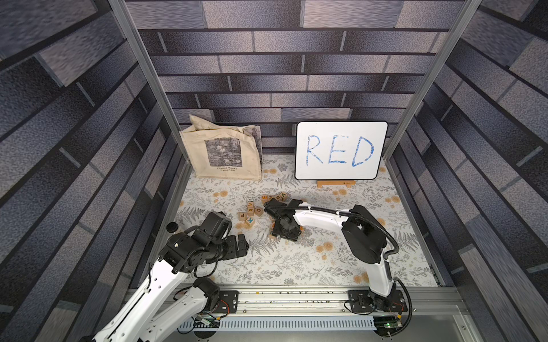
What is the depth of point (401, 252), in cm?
87.2
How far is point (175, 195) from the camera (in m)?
1.11
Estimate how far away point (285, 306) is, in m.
0.75
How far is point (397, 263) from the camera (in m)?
0.84
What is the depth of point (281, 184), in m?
1.10
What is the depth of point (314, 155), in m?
1.00
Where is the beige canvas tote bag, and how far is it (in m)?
(229, 152), 1.022 m
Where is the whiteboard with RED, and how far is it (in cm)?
(325, 150), 98.3 cm
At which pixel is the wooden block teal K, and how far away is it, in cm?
(249, 221), 93.2 cm
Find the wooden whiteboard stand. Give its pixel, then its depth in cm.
(320, 183), 106.8 cm
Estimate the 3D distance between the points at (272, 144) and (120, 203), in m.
0.78
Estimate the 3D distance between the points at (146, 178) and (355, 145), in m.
0.94
